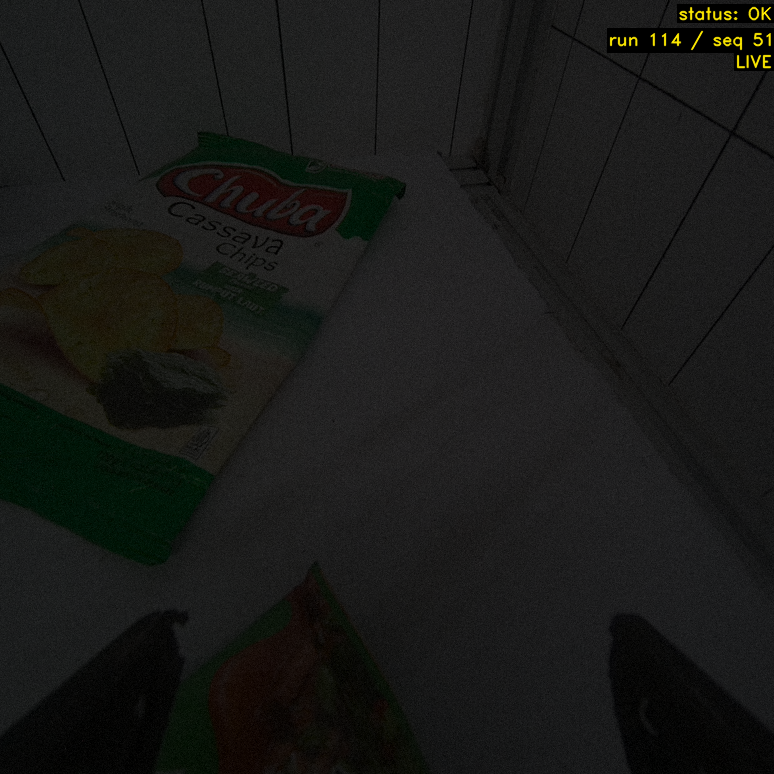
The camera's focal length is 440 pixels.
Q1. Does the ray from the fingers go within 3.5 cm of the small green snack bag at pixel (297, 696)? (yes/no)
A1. No

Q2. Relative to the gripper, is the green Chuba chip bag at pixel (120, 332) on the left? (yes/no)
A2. Yes

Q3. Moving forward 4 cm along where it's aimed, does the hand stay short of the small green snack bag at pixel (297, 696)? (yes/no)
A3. No

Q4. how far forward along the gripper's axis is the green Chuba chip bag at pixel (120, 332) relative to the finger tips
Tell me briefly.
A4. 14.6 cm.

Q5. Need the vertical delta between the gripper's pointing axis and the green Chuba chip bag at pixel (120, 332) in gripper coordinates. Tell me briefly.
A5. Estimate: 1.0 cm up.

